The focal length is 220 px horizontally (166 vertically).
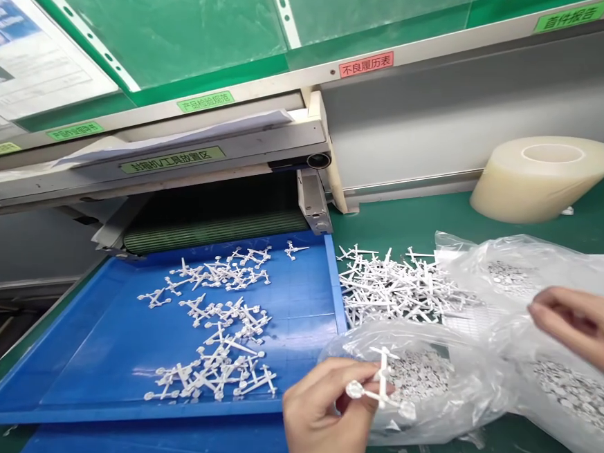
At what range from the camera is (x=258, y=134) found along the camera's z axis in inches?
9.57

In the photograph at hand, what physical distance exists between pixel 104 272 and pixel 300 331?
522 millimetres

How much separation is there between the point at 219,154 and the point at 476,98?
22.02 inches

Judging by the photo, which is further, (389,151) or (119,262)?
(119,262)

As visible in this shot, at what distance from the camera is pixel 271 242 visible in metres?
0.557

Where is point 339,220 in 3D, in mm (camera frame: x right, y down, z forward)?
(101, -23, 572)

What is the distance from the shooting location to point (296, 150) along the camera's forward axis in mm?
258

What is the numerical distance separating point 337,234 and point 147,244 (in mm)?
418

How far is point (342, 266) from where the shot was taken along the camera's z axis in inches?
18.18

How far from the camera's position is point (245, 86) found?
32.1 centimetres

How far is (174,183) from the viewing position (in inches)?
13.23

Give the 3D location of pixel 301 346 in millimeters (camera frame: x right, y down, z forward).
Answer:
(-1, 266, 365)

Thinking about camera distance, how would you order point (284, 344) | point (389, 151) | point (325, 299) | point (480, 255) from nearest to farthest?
point (480, 255) → point (284, 344) → point (325, 299) → point (389, 151)

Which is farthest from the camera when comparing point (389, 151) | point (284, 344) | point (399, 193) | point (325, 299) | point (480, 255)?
point (399, 193)

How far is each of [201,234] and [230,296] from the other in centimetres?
18.7

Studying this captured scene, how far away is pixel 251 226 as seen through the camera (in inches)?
17.36

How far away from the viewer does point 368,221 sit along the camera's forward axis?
555mm

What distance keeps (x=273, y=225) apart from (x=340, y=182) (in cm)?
21.4

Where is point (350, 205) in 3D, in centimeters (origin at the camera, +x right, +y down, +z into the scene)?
(13.6, -7.9, 60.5)

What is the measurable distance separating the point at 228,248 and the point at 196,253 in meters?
0.107

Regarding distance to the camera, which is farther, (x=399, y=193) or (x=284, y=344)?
(x=399, y=193)

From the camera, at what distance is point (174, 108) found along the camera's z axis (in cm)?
35.8

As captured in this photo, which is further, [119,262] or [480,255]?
[119,262]
